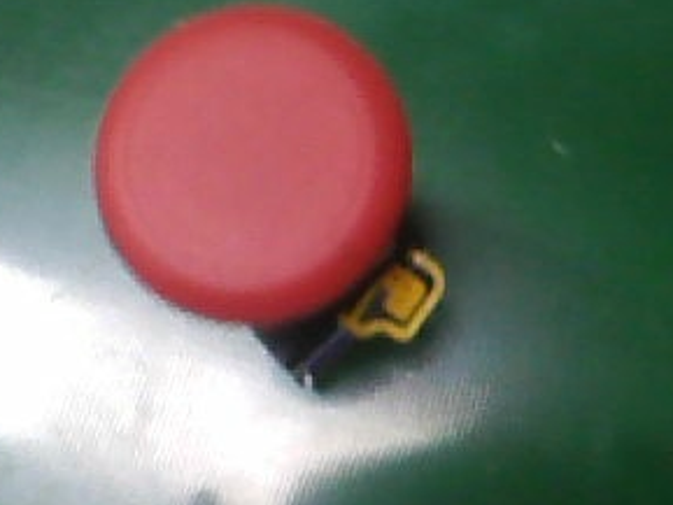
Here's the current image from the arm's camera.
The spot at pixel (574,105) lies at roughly 21 centimeters from the camera.
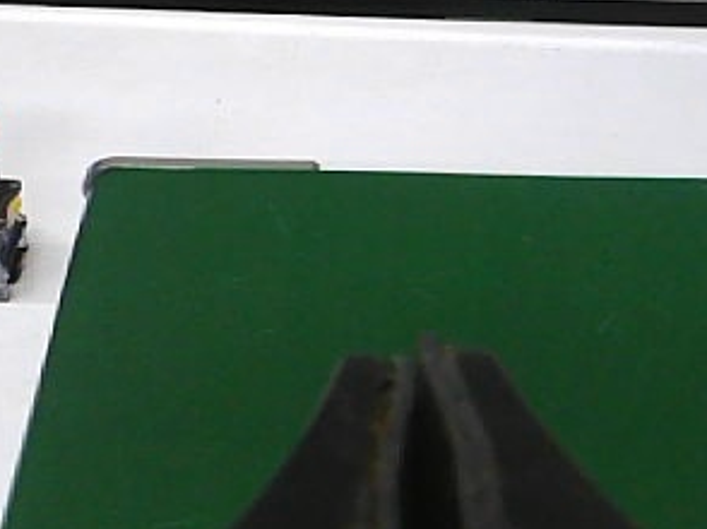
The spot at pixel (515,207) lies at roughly 39 centimeters from the camera.
